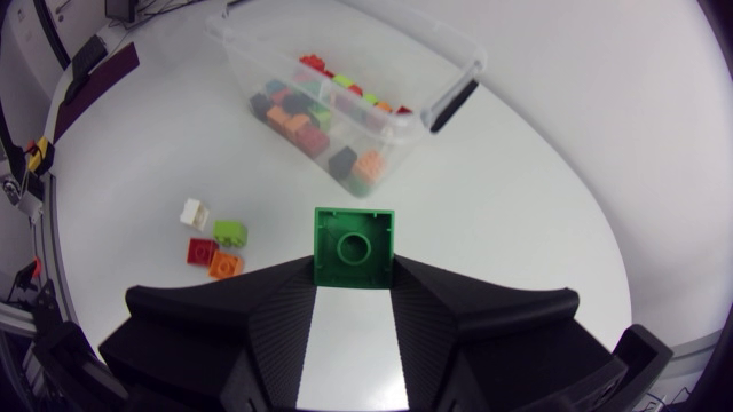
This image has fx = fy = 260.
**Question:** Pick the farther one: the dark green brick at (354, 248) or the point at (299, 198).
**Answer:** The point at (299, 198).

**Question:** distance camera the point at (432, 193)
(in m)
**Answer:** 0.340 m.

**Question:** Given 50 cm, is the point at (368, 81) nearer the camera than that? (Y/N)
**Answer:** Y.

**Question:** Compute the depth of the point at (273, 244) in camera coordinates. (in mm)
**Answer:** 289 mm.

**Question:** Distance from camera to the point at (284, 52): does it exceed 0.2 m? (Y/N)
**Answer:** Y.

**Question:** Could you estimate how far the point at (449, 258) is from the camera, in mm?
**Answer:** 302 mm.

